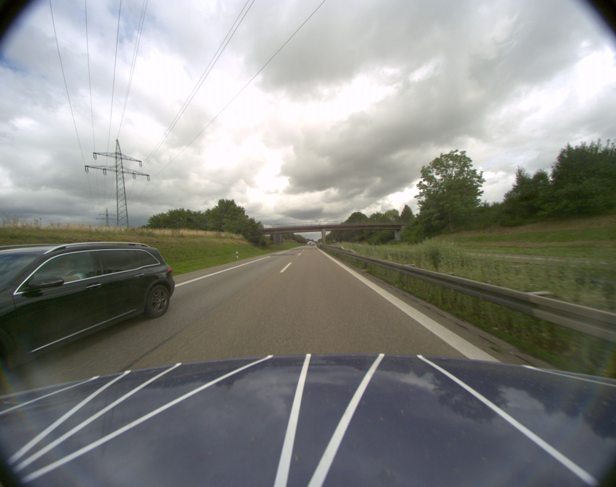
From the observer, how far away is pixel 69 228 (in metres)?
13.0

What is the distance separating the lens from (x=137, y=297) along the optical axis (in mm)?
4259

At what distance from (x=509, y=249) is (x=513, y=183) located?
8.03 meters

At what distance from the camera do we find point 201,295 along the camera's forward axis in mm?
7404

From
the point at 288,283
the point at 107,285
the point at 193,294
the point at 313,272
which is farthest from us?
the point at 313,272

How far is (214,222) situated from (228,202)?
6.30m

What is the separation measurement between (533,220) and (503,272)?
24.9m

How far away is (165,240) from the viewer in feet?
66.2

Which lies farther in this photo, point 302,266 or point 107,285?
point 302,266

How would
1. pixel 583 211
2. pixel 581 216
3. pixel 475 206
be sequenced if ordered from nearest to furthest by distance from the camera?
pixel 583 211
pixel 581 216
pixel 475 206

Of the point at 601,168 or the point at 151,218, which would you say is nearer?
the point at 601,168

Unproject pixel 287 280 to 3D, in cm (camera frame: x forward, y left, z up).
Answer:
(1002, 101, -159)

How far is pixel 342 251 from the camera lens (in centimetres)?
2021

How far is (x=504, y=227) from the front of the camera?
24860 mm

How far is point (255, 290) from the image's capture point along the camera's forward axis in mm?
7974

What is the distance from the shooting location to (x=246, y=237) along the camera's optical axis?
51605 millimetres

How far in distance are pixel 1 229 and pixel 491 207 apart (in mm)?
44442

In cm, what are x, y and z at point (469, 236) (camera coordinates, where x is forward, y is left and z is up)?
(2868, -2128, 120)

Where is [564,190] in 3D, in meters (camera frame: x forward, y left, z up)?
(18.05, -21.32, 4.65)

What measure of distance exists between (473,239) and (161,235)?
3529 cm

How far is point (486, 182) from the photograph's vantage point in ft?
100

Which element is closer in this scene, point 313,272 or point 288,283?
point 288,283

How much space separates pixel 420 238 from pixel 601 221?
91.1ft
